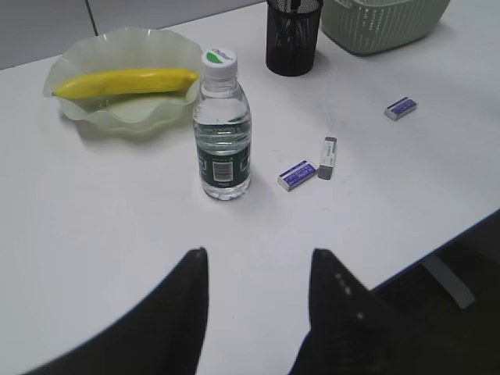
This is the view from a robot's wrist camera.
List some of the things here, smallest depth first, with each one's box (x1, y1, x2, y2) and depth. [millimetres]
1. clear plastic water bottle: [193, 48, 252, 200]; 355 mm
2. yellow banana: [53, 68, 198, 100]; 536 mm
3. black mesh pen holder: [266, 0, 323, 77]; 540 mm
4. white bowl: [43, 27, 202, 132]; 580 mm
5. gray-green plastic basket: [321, 0, 450, 55]; 598 mm

